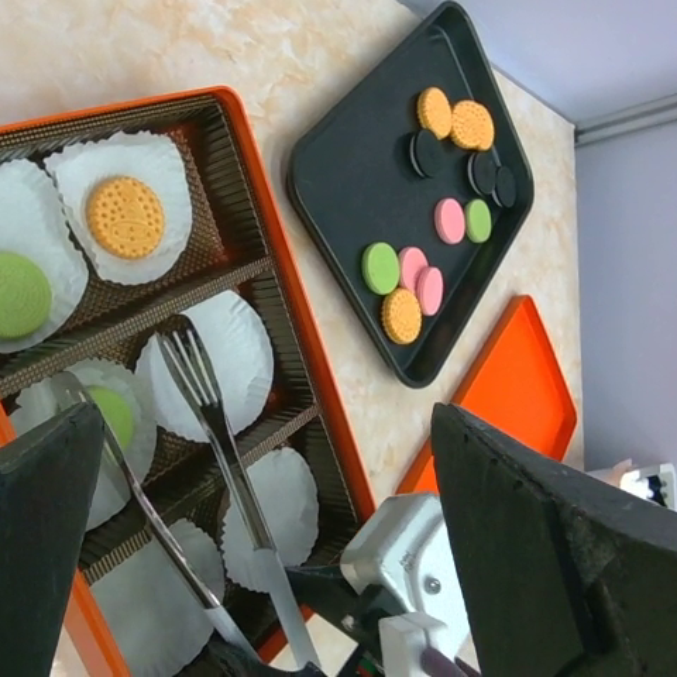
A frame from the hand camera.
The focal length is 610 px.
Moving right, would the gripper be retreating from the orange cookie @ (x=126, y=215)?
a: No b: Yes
b
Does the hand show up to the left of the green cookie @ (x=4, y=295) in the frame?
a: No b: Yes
a
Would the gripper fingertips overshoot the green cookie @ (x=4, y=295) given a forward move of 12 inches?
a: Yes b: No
a
